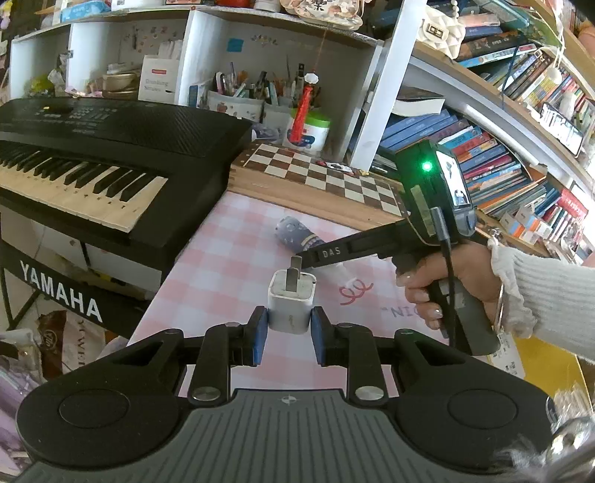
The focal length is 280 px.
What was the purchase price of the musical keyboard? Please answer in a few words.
Cannot be determined from the image.
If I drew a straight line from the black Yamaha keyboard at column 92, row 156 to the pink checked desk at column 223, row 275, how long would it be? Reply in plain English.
The actual distance between the black Yamaha keyboard at column 92, row 156 and the pink checked desk at column 223, row 275 is close to 32.0 cm.
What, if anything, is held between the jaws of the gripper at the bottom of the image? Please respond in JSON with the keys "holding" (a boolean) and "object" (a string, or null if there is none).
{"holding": true, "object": "small white block resembling a plug adapter"}
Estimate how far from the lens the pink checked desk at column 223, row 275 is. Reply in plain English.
From where the picture was taken, the pink checked desk at column 223, row 275 is about 28.3 cm away.
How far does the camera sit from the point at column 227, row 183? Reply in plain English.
The point at column 227, row 183 is at a depth of 41.2 cm.
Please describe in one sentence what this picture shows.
A black two-jawed gripper holds a small white block above a pink checked surface, while a hand grips a black handheld device nearby, with a musical keyboard, a checkered board and crowded shelves in the surroundings.
